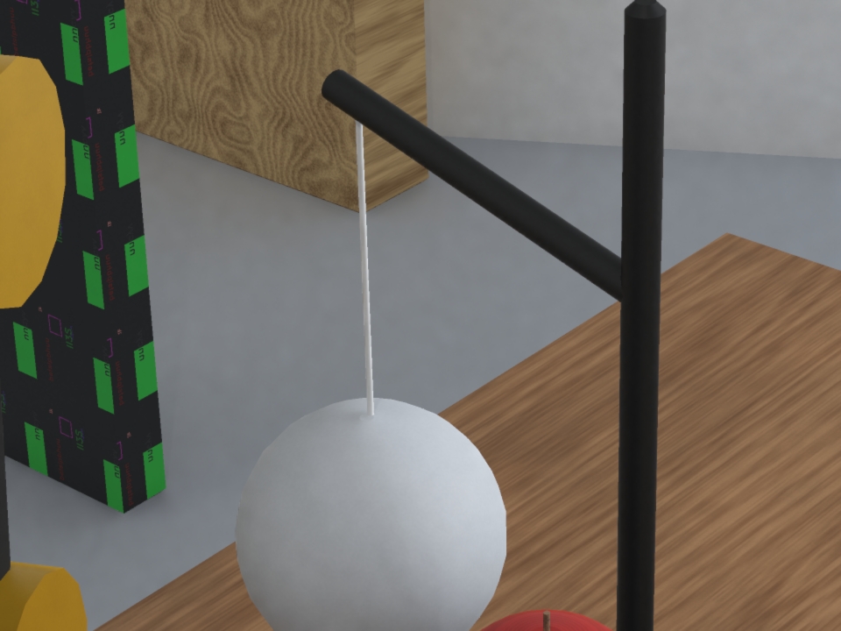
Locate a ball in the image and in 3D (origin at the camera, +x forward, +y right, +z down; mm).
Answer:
(371, 523), at (612, -12, 48)

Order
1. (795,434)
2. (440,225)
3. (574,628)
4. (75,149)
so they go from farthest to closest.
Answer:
1. (440,225)
2. (75,149)
3. (795,434)
4. (574,628)

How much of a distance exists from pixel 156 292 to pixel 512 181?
48.6 centimetres

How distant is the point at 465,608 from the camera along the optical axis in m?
0.63

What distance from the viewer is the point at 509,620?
0.96 meters

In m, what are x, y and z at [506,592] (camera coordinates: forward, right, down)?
(1.101, 0.036, 0.116)

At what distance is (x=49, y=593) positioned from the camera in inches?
30.29

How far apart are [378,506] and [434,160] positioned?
0.09m

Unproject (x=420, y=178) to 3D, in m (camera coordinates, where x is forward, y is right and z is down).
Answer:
(3.171, 0.001, -0.166)

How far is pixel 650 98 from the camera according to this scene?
1.698 feet

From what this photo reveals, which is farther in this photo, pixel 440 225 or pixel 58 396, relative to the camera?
pixel 440 225

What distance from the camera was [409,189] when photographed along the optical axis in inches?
124.60

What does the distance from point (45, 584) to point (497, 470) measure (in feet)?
1.46

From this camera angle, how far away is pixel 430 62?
3251 millimetres

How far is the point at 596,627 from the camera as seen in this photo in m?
0.95

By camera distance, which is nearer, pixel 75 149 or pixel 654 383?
pixel 654 383

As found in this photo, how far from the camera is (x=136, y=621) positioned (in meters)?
1.09

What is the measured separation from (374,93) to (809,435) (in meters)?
0.66
